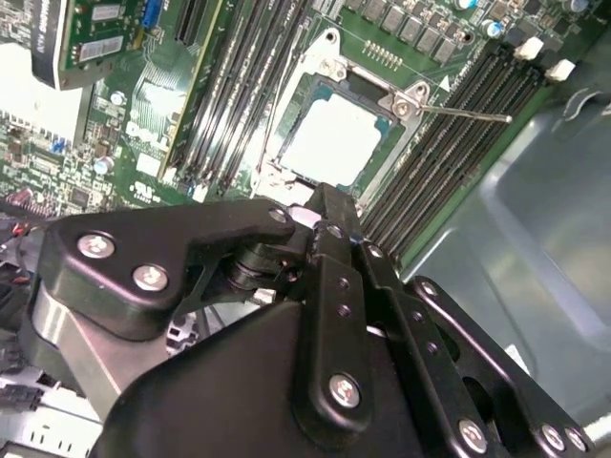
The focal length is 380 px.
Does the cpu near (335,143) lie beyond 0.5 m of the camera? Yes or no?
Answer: No
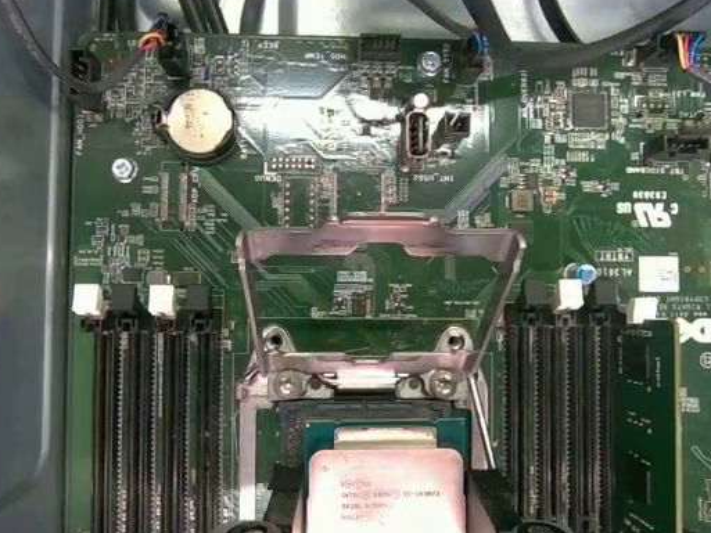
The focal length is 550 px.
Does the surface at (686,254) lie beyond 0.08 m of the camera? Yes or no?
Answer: Yes
